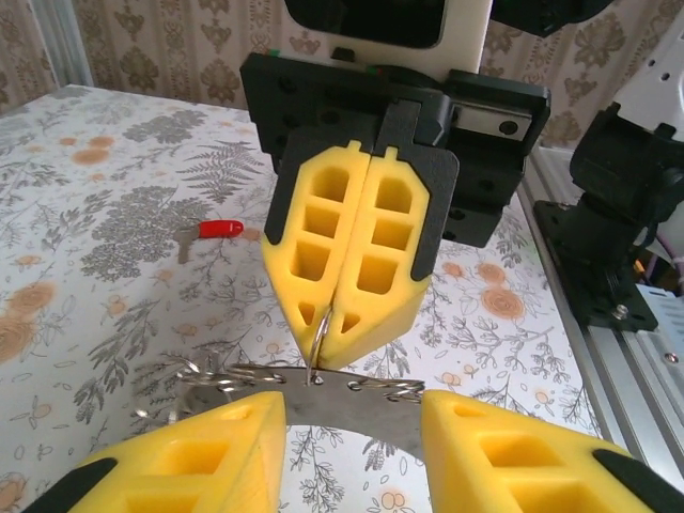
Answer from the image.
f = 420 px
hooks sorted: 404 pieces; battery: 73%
How far forward until the jaws are level with the red-tagged key located at <219, 228>?
31.1 cm
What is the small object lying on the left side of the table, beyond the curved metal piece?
A key with a red head
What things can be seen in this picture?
Yellow gripper fingers, robot arm, key, curved metal piece with hooks, patterned table covering, wallpaper, metal rails
Which side of the fingers is the red-tagged key located at <219, 228> on, and how far over?
12.7 cm left
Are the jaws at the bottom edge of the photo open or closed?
The jaws at the bottom edge are open, with a gap between them.
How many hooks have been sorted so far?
So far, 404 pieces have been sorted.
